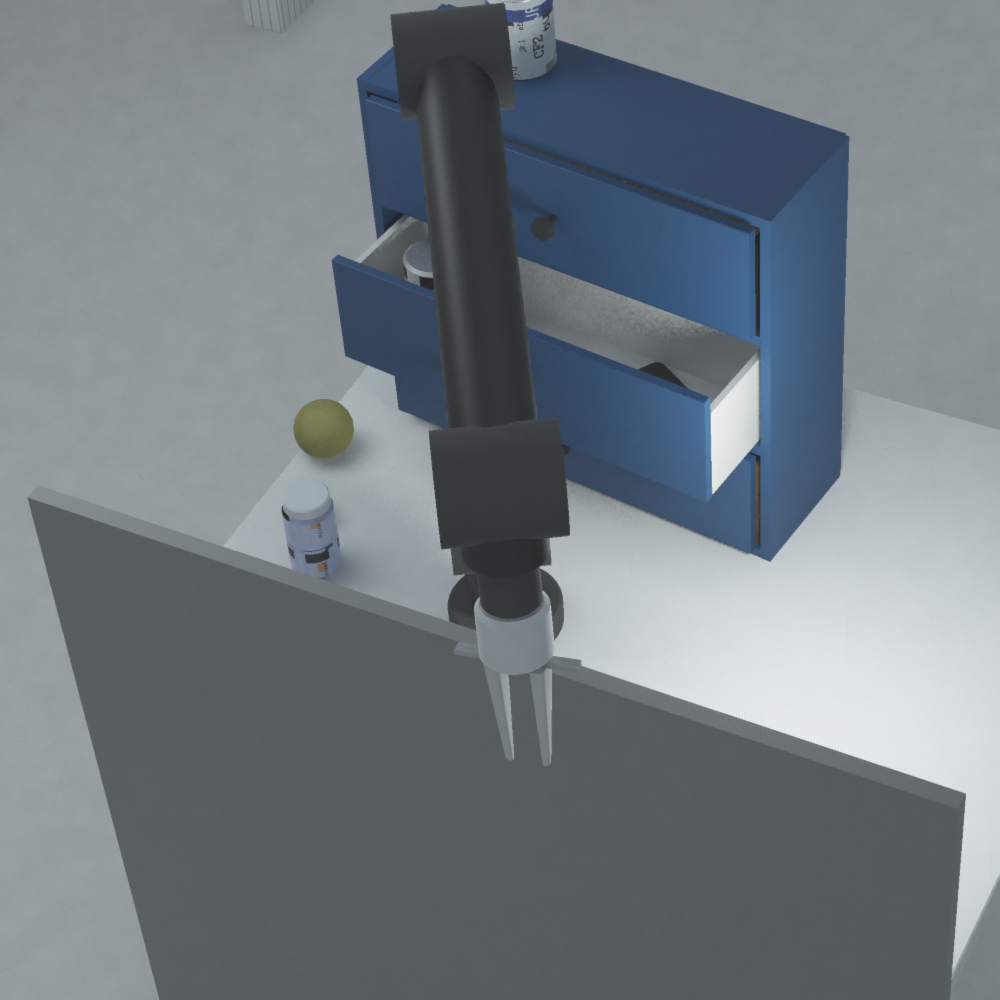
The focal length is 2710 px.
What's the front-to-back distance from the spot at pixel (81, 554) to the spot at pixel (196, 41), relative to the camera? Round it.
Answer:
7ft
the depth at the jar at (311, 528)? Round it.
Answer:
10ft
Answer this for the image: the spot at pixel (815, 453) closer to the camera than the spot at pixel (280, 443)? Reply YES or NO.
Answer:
YES
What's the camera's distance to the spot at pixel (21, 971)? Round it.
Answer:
12ft
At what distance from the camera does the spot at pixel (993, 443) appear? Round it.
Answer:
11ft
